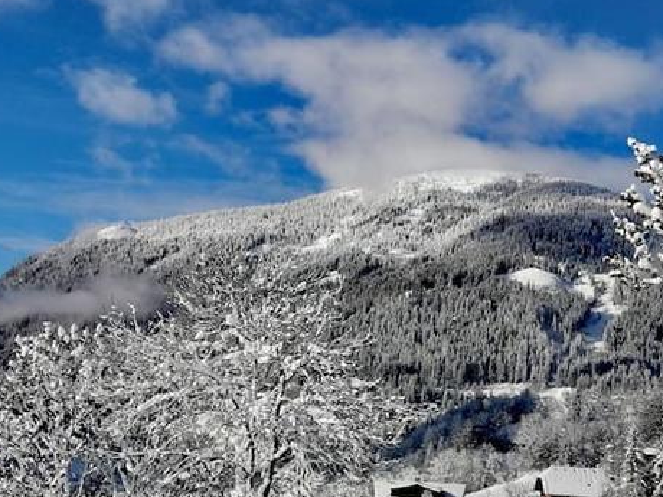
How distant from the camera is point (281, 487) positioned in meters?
17.2

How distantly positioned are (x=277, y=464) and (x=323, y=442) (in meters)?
1.39

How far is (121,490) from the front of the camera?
1824 centimetres

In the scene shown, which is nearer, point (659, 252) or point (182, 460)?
point (659, 252)

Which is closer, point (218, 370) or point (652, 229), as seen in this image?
point (652, 229)

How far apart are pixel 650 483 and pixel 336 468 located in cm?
6098

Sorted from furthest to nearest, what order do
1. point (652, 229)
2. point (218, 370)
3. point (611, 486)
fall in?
point (611, 486) → point (218, 370) → point (652, 229)

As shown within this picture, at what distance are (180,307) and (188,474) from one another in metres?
3.85

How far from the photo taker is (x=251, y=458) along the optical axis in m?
16.9

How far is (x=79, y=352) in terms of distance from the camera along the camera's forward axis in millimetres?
17289

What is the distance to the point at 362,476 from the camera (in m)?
17.5

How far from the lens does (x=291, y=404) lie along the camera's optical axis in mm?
16497

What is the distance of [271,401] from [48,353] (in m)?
5.01

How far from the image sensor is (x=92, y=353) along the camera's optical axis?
58.4ft

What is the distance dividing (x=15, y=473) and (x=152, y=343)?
4.00 m

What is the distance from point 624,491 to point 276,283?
63.3 m

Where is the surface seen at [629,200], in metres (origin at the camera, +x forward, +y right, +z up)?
(14.32, 5.08, 0.80)

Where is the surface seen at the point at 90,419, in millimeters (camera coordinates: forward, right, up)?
(17148, -5079, -3609)

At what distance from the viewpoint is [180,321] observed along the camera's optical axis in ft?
60.8

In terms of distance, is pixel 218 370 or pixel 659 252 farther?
pixel 218 370

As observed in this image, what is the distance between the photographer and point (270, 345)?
16.7m

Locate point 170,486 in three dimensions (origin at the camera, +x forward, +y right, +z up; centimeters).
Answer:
(1753, -346, -510)

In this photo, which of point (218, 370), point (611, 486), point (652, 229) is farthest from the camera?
point (611, 486)
